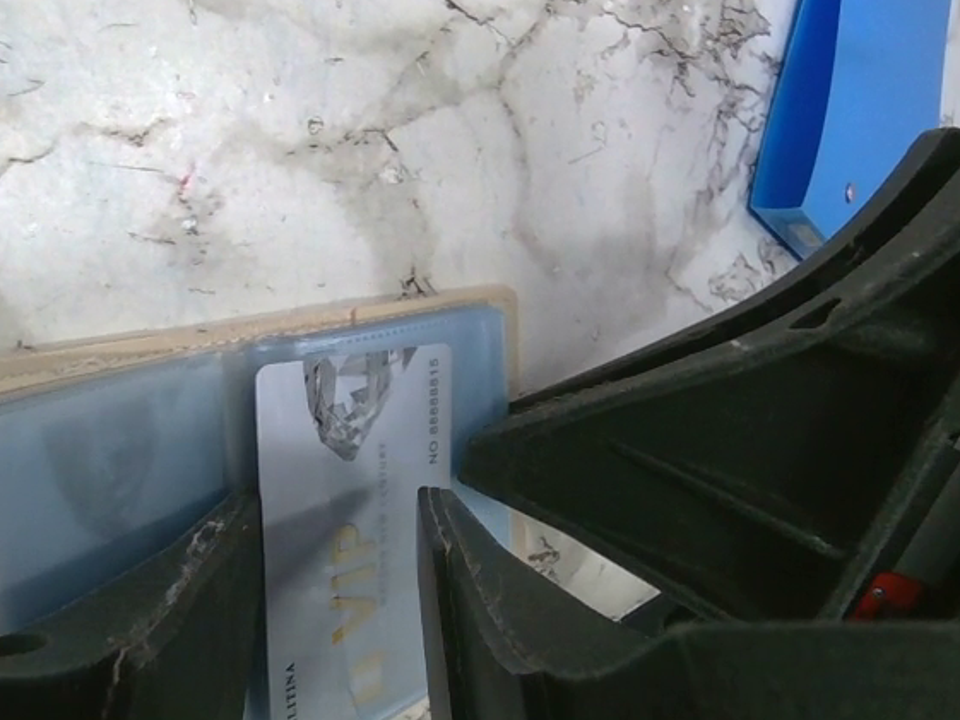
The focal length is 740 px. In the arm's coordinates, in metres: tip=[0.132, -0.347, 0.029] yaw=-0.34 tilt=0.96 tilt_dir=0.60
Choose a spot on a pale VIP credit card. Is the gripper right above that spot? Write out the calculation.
Pale VIP credit card: pixel (355, 419)
Spot straight below the gripper: (323, 497)
Offset right in the image ≈ 0.007 m
Offset up in the image ≈ 0.015 m
Image right, in the arm's axes = (cos(yaw), sin(yaw)) = (cos(-0.34), sin(-0.34)) = (0.943, -0.333)
Image up, in the arm's axes = (-sin(yaw), cos(yaw)) = (0.333, 0.943)
Move = offset right · image right + offset up · image up = 0.007 · (0.943, -0.333) + 0.015 · (0.333, 0.943) = (0.012, 0.012) m
Target = tip + move = (0.132, -0.347) + (0.012, 0.012) = (0.144, -0.335) m
Distance to move = √(0.012² + 0.012²) = 0.017 m
Lined up (within 0.02 m)? 0.017 < 0.02, so yes
